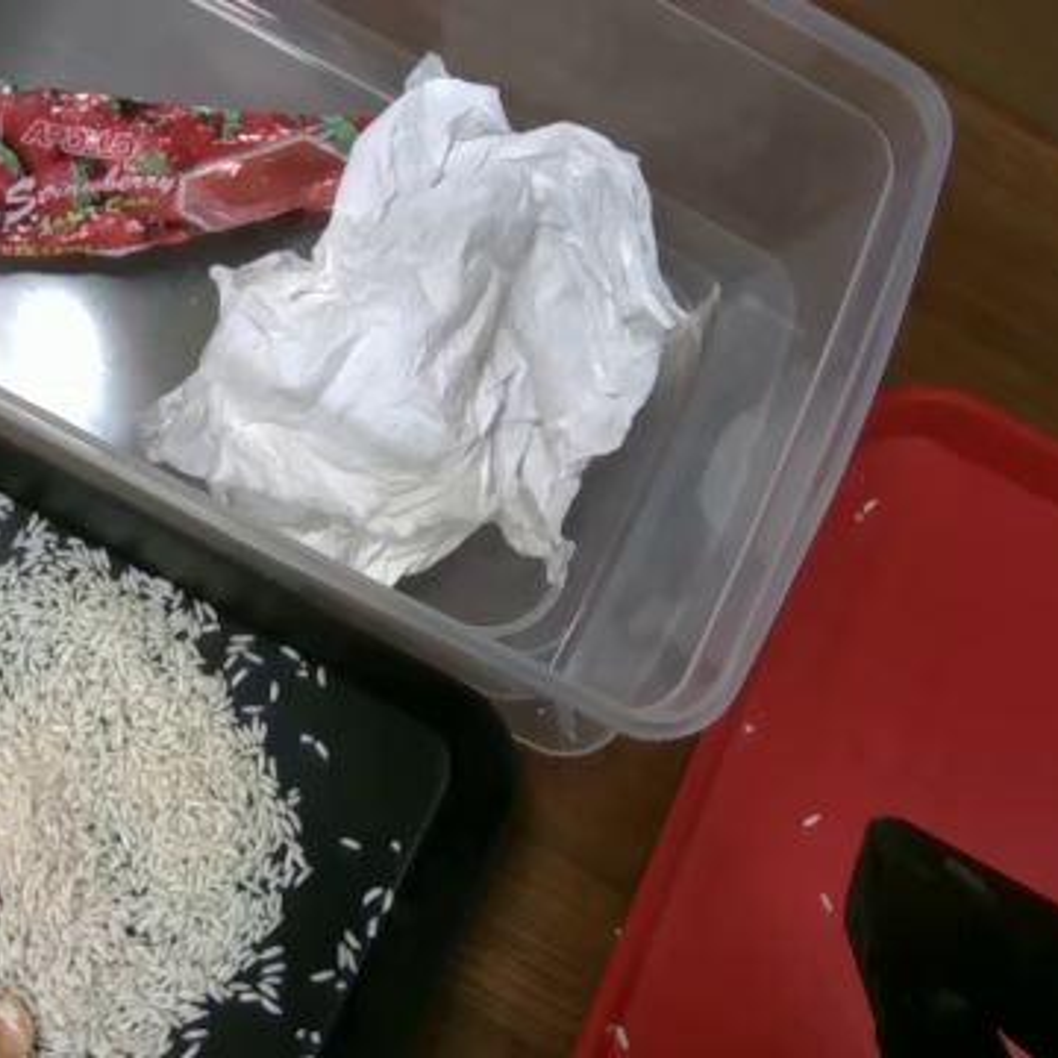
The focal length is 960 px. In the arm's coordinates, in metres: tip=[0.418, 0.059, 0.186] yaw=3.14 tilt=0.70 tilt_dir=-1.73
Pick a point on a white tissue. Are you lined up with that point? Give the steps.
White tissue: pixel (424, 377)
Spot straight below the gripper: (304, 793)
Error right in the image ≈ 0.028 m
Error up in the image ≈ 0.114 m
Image right, in the arm's axes = (cos(yaw), sin(yaw)) = (cos(3.14), sin(3.14)) = (-1.000, 0.002)
Image up, in the arm's axes = (-sin(yaw), cos(yaw)) = (-0.002, -1.000)
Move = error right × image right + error up × image up = 0.028 × (-1.000, 0.002) + 0.114 × (-0.002, -1.000) = (-0.028, -0.114) m
New position = tip + move = (0.418, 0.059) + (-0.028, -0.114) = (0.390, -0.055) m
Distance to move = √((-0.028)² + (-0.114)²) = 0.117 m
Lined up (within 0.02 m)? 0.117 ≥ 0.02, so no
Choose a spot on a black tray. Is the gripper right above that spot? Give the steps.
Black tray: pixel (409, 783)
Spot straight below the gripper: (304, 793)
Error right in the image ≈ 0.031 m
Error up in the image ≈ 0.003 m
Image right, in the arm's axes = (cos(yaw), sin(yaw)) = (cos(3.14), sin(3.14)) = (-1.000, 0.002)
Image up, in the arm's axes = (-sin(yaw), cos(yaw)) = (-0.002, -1.000)
Move = error right × image right + error up × image up = 0.031 × (-1.000, 0.002) + 0.003 × (-0.002, -1.000) = (-0.031, -0.003) m
New position = tip + move = (0.418, 0.059) + (-0.031, -0.003) = (0.387, 0.056) m
Distance to move = √((-0.031)² + (-0.003)²) = 0.031 m
Lined up (within 0.02 m)? 0.031 ≥ 0.02, so no
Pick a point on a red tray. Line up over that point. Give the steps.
Red tray: pixel (1044, 686)
Spot straight below the gripper: (304, 793)
Error right in the image ≈ 0.248 m
Error up in the image ≈ 0.034 m
Image right, in the arm's axes = (cos(yaw), sin(yaw)) = (cos(3.14), sin(3.14)) = (-1.000, 0.002)
Image up, in the arm's axes = (-sin(yaw), cos(yaw)) = (-0.002, -1.000)
Move = error right × image right + error up × image up = 0.248 × (-1.000, 0.002) + 0.034 × (-0.002, -1.000) = (-0.248, -0.034) m
New position = tip + move = (0.418, 0.059) + (-0.248, -0.034) = (0.170, 0.025) m
Distance to move = √((-0.248)² + (-0.034)²) = 0.250 m
Lined up already (within 0.02 m)? 0.250 ≥ 0.02, so no
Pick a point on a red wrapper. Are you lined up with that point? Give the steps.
Red wrapper: pixel (104, 174)
Spot straight below the gripper: (304, 793)
Error right in the image ≈ -0.069 m
Error up in the image ≈ 0.189 m
Image right, in the arm's axes = (cos(yaw), sin(yaw)) = (cos(3.14), sin(3.14)) = (-1.000, 0.002)
Image up, in the arm's axes = (-sin(yaw), cos(yaw)) = (-0.002, -1.000)
Move = error right × image right + error up × image up = -0.069 × (-1.000, 0.002) + 0.189 × (-0.002, -1.000) = (0.069, -0.189) m
New position = tip + move = (0.418, 0.059) + (0.069, -0.189) = (0.487, -0.130) m
Distance to move = √(0.069² + (-0.189)²) = 0.201 m
Lined up (within 0.02 m)? 0.201 ≥ 0.02, so no
